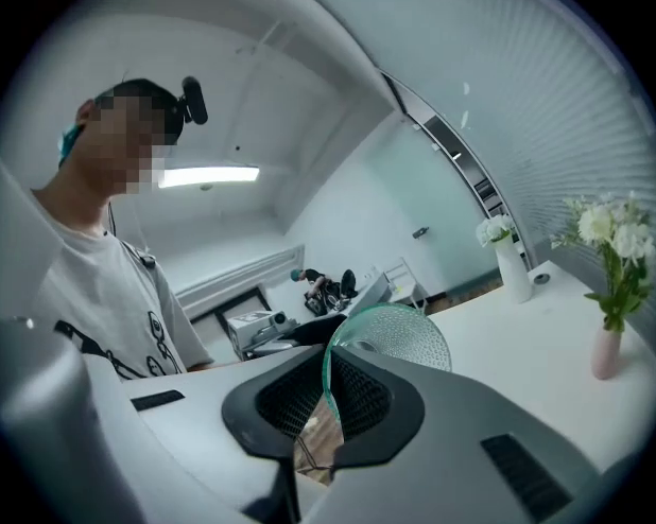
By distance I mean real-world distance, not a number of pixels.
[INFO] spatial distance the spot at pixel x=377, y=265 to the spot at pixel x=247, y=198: 276cm
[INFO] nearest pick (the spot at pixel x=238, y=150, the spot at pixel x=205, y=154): the spot at pixel x=205, y=154
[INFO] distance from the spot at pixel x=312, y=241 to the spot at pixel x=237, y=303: 184cm
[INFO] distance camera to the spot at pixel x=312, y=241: 307cm
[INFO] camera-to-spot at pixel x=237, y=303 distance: 263cm
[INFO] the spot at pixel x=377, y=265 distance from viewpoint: 244cm
